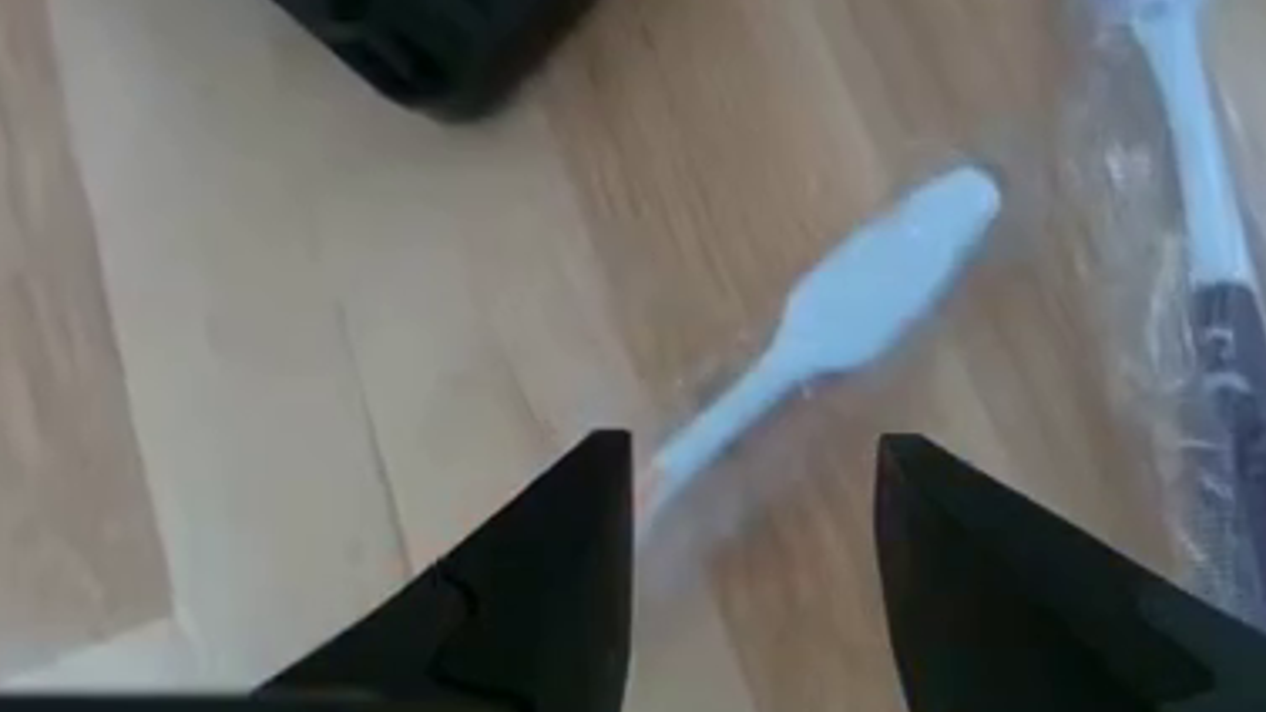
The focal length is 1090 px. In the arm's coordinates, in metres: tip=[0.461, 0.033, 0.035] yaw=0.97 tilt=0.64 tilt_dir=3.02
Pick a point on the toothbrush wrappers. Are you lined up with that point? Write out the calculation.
Toothbrush wrappers: at (1190, 186)
Spot straight below the gripper: (828, 483)
Gap right in the picture ≈ 0.048 m
Gap up in the picture ≈ 0.036 m
Picture right, in the arm's axes = (cos(yaw), sin(yaw)) = (cos(0.97), sin(0.97)) = (0.565, 0.825)
Picture up, in the arm's axes = (-sin(yaw), cos(yaw)) = (-0.825, 0.565)
Move = gap right × picture right + gap up × picture up = 0.048 × (0.565, 0.825) + 0.036 × (-0.825, 0.565) = (-0.003, 0.060) m
Goal = tip + move = (0.461, 0.033) + (-0.003, 0.060) = (0.458, 0.093) m
Distance to move = √((-0.003)² + 0.060²) = 0.060 m
Lined up (within 0.02 m)? 0.060 ≥ 0.02, so no
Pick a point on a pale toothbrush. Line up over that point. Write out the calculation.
Pale toothbrush: at (827, 314)
Spot straight below the gripper: (828, 483)
Gap right in the picture ≈ 0.003 m
Gap up in the picture ≈ 0.021 m
Picture right, in the arm's axes = (cos(yaw), sin(yaw)) = (cos(0.97), sin(0.97)) = (0.565, 0.825)
Picture up, in the arm's axes = (-sin(yaw), cos(yaw)) = (-0.825, 0.565)
Move = gap right × picture right + gap up × picture up = 0.003 × (0.565, 0.825) + 0.021 × (-0.825, 0.565) = (-0.016, 0.014) m
Goal = tip + move = (0.461, 0.033) + (-0.016, 0.014) = (0.445, 0.047) m
Distance to move = √((-0.016)² + 0.014²) = 0.021 m
Lined up already (within 0.02 m)? 0.021 ≥ 0.02, so no
